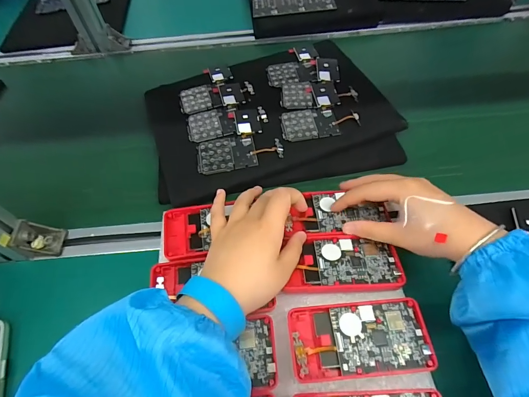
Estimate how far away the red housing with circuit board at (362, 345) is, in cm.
28.6
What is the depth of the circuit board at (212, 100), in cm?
51.0
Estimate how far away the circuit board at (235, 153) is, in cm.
44.5
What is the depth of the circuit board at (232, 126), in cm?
47.5
